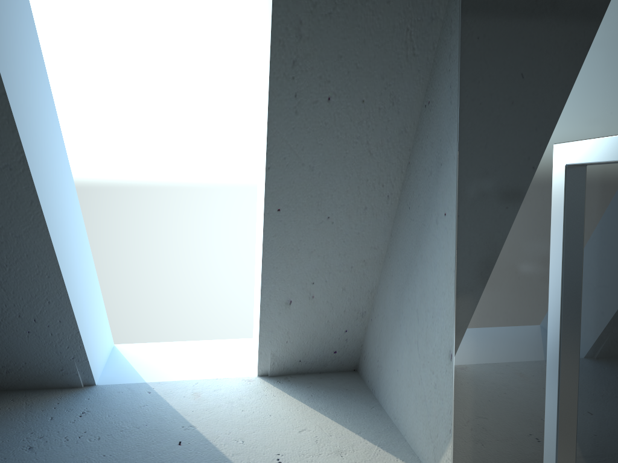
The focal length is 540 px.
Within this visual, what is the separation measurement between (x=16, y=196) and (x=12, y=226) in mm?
120

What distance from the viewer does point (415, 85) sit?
4.86ft

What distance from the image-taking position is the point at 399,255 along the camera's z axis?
1747 millimetres

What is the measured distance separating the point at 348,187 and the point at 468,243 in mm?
531

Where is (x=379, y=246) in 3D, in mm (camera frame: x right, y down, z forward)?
(249, 52, 1879)

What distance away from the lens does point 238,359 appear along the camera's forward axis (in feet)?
8.02

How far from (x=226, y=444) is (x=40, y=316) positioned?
31.9 inches

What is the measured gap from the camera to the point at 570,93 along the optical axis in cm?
87

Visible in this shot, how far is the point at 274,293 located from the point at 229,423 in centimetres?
48

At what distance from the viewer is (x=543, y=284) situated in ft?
3.12

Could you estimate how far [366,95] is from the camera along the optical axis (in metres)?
1.48

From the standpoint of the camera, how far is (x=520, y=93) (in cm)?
102

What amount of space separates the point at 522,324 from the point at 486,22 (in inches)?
25.1

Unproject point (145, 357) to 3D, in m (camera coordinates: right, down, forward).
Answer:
(-0.75, 0.58, 2.44)

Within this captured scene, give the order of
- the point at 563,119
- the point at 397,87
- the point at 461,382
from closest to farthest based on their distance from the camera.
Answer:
the point at 563,119
the point at 461,382
the point at 397,87

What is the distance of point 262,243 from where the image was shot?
180 cm

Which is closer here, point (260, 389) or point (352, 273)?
point (352, 273)

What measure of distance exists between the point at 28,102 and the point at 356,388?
1.55 m

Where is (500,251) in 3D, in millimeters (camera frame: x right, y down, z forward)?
(393, 42, 1102)

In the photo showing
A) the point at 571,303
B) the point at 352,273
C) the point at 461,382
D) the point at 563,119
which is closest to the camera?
the point at 571,303

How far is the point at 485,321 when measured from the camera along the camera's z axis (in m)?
1.17

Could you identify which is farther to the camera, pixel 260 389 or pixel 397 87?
pixel 260 389

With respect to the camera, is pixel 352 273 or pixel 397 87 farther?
pixel 352 273
